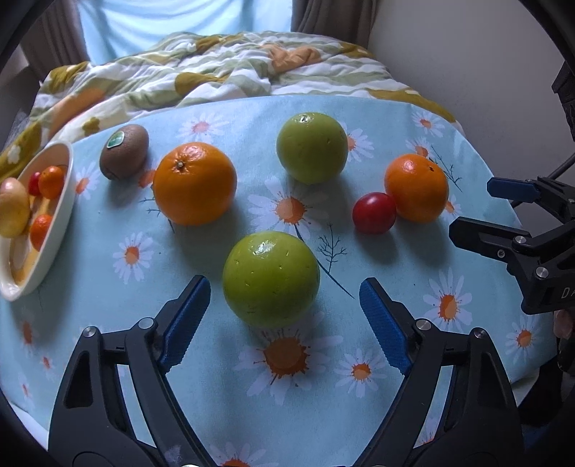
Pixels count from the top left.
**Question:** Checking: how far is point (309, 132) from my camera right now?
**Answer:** 141 mm.

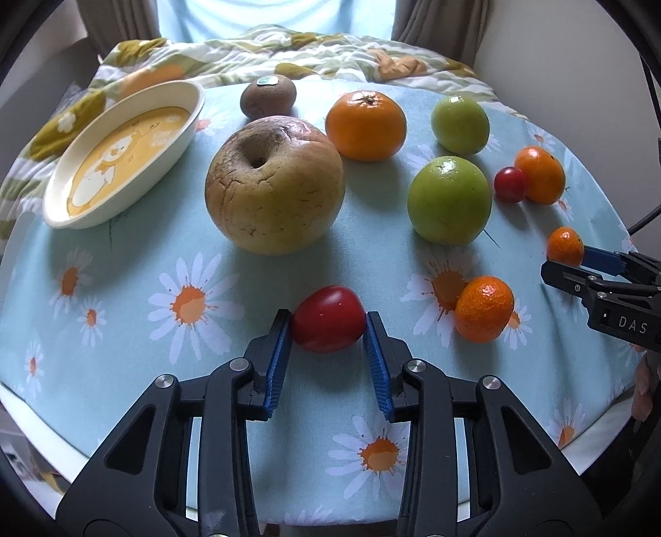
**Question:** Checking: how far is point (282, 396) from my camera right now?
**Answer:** 110 mm.

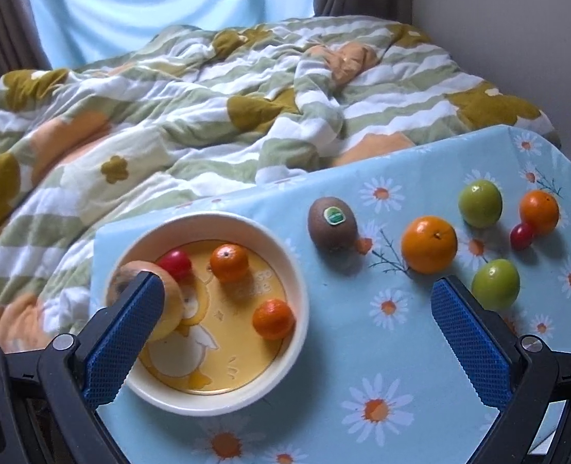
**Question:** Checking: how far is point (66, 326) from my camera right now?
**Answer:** 472 mm.

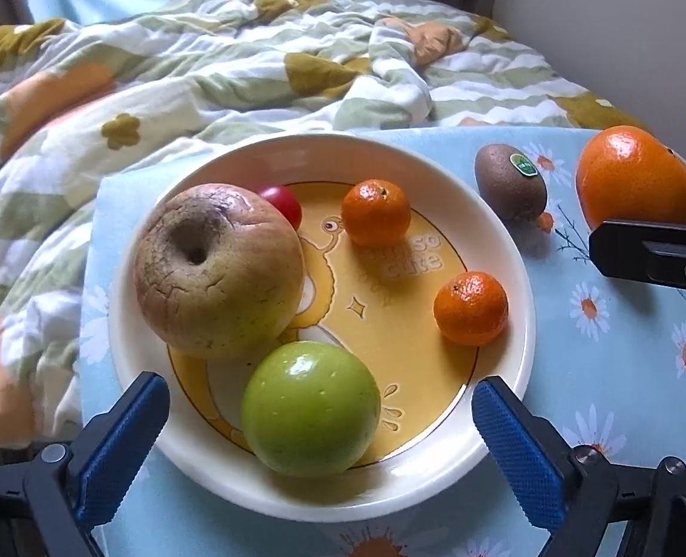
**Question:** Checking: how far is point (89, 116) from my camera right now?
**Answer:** 452 mm.

